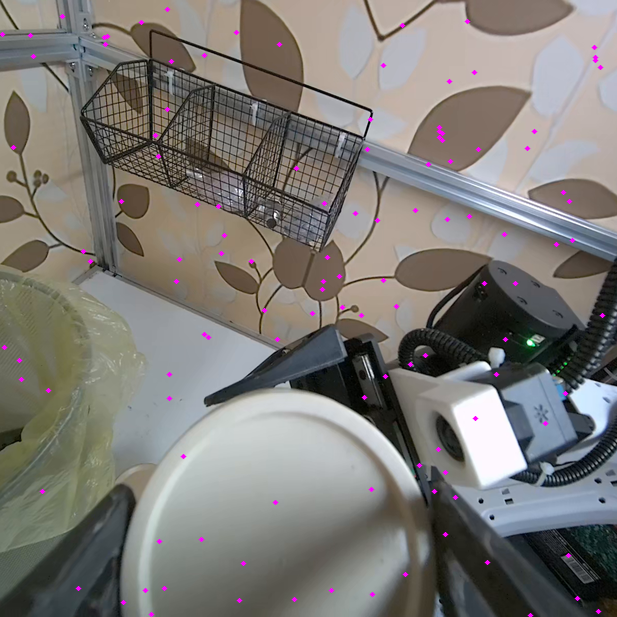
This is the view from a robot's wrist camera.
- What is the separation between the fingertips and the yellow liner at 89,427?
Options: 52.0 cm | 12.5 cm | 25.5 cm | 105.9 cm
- 25.5 cm
